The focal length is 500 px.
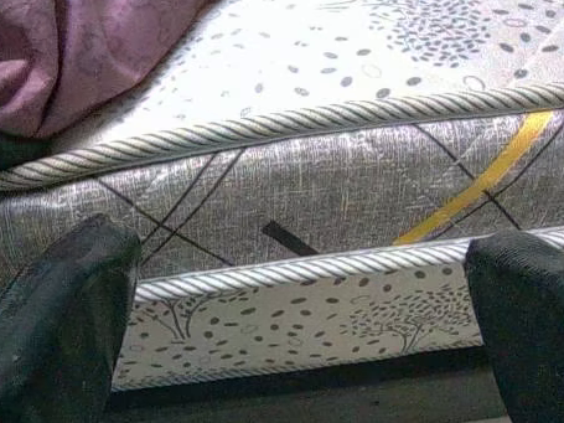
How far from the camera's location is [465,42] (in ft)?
0.888

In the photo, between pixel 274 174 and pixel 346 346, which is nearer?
pixel 274 174

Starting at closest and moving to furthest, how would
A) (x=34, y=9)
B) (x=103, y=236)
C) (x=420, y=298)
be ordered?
(x=103, y=236)
(x=34, y=9)
(x=420, y=298)

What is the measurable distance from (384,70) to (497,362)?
190 mm

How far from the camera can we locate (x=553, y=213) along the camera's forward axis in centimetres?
26.1

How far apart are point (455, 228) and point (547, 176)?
4.8 centimetres

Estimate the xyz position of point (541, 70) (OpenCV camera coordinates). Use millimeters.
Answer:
(130, -71, 257)

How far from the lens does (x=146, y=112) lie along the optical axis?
23.1cm

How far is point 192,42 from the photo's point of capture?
10.57 inches

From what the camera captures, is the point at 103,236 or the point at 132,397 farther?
the point at 132,397

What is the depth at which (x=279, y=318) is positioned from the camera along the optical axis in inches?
11.56

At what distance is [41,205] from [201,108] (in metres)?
0.083

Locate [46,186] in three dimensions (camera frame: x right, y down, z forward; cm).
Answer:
(-10.1, -1.1, 21.2)

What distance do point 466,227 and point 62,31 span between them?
21.1 centimetres

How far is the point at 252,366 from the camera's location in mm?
353

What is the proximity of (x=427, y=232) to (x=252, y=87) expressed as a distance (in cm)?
11.3

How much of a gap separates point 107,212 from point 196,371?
167mm

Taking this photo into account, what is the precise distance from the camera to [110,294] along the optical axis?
8.0cm

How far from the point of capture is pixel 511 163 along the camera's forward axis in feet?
0.779

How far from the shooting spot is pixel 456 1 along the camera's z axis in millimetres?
299

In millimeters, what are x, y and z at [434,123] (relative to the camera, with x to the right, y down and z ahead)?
(70, -40, 232)

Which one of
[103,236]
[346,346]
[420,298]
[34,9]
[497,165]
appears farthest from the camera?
[346,346]

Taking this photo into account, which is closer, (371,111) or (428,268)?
(371,111)
